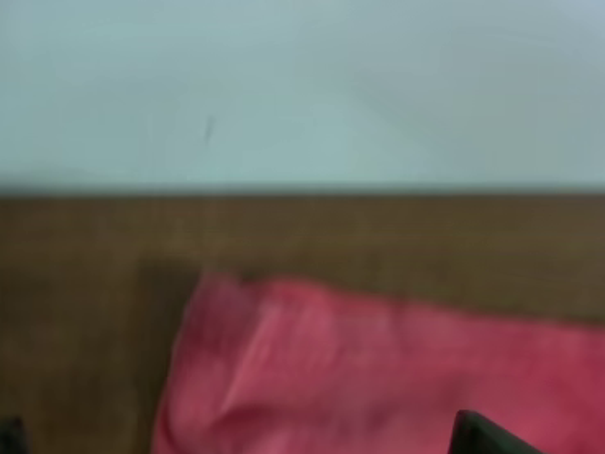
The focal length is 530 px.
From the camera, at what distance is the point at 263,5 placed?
6.42 inches

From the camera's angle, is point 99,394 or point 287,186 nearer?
point 99,394

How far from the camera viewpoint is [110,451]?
0.148m

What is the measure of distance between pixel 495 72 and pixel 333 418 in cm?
13.6

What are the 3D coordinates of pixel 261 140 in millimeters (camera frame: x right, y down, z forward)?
(-16, -32, 197)

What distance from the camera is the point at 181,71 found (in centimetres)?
17.0

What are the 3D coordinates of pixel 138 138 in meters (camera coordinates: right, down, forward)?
(-0.058, -0.031, 0.183)

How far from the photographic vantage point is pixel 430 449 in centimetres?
17.4

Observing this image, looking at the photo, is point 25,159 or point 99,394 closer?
point 99,394

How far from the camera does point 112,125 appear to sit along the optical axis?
0.580ft

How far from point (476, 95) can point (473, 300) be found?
3.02 inches

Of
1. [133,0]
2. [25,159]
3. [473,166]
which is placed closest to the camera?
[133,0]

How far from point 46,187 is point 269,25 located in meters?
0.096

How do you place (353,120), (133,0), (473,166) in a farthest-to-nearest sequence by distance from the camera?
(473,166) > (353,120) > (133,0)

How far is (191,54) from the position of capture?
0.549 feet

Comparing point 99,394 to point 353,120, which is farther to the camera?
point 353,120

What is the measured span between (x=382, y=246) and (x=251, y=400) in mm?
80

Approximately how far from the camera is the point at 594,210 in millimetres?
251

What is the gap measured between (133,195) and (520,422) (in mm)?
159

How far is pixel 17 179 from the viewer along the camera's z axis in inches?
7.05

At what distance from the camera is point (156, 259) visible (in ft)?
0.602

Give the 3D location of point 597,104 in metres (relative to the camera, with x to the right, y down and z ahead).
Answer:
(0.116, -0.049, 0.228)

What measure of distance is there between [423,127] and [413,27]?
0.137 ft
